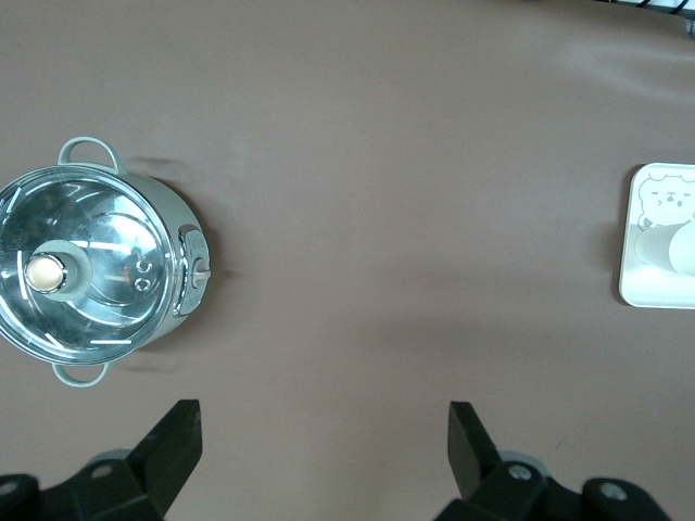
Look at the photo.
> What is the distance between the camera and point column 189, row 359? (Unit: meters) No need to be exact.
0.65 meters
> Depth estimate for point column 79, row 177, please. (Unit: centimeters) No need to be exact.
49 centimeters
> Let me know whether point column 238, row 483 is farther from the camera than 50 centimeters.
Yes
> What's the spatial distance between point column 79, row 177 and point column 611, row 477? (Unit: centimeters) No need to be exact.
90 centimeters
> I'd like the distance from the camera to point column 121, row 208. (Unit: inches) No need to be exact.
22 inches
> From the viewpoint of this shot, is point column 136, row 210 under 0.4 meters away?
No
